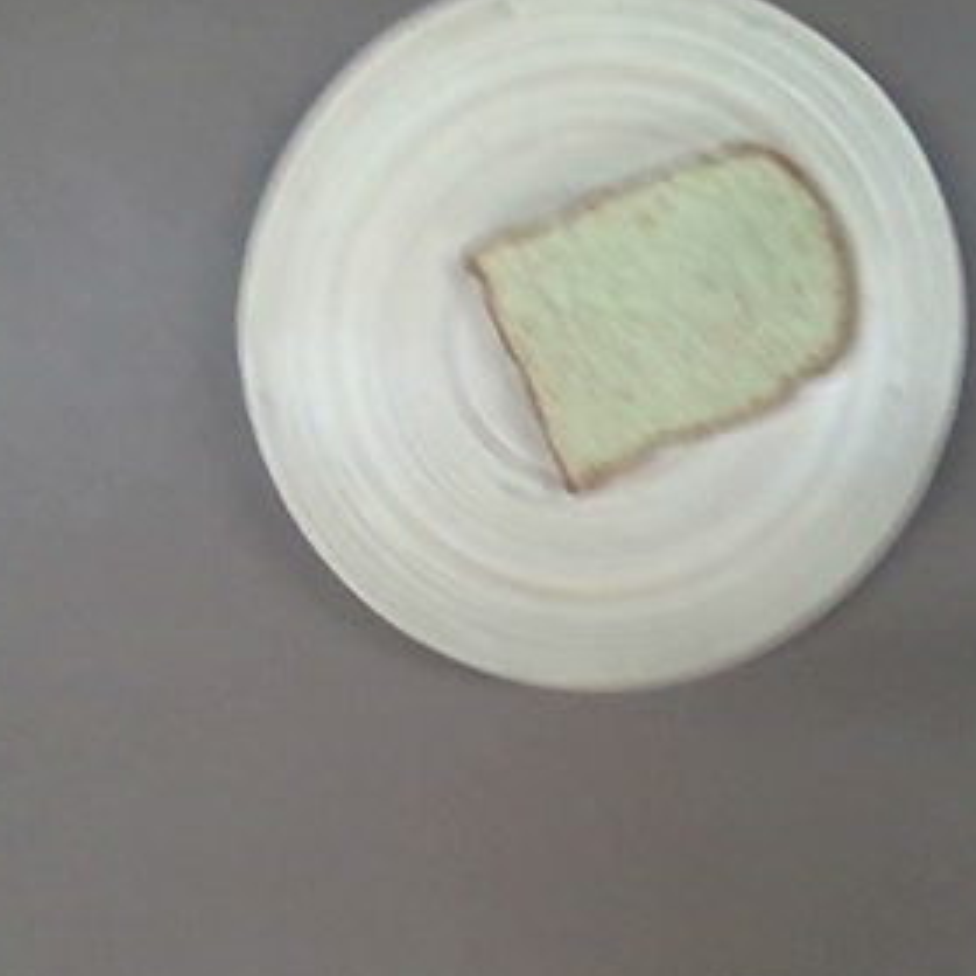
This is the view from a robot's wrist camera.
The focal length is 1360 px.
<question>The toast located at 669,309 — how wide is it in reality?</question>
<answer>14.6 centimetres</answer>
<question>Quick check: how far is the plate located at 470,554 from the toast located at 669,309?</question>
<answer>13.9 centimetres</answer>
